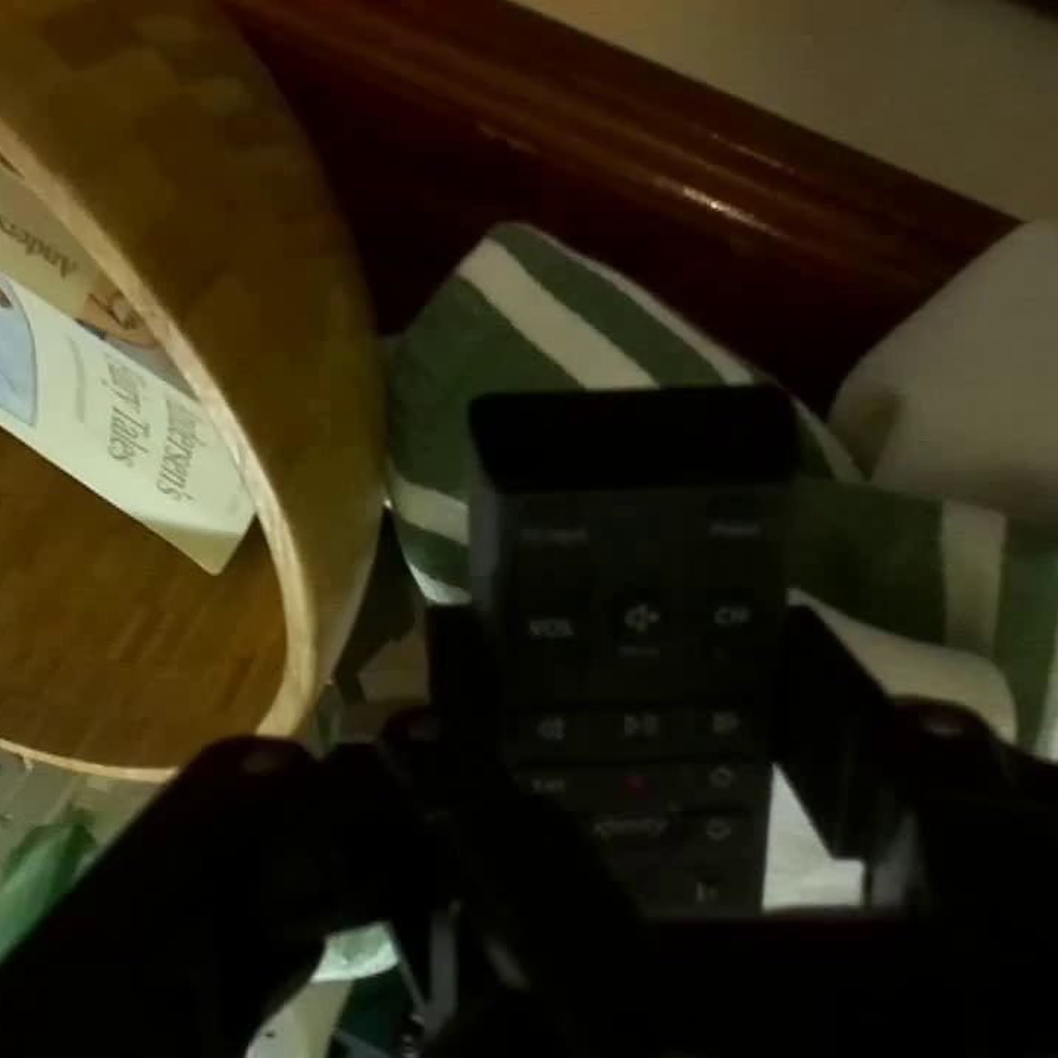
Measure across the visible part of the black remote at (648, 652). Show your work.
Actual span: about 4.1 cm
Edges: (492, 652), (775, 652)
Apparent span = 775 - 492 = 283 px
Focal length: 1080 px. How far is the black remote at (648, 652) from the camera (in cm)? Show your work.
Distance from the camera = focal length * actual span / apparent span = 1080 * 4.1 / 283 = 15.6 cm
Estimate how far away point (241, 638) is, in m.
0.331
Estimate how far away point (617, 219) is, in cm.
27.8
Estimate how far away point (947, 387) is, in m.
0.246
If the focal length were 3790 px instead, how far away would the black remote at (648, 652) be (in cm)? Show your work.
Distance from the camera = focal length * actual span / apparent span = 3790 * 4.1 / 283 = 54.9 cm
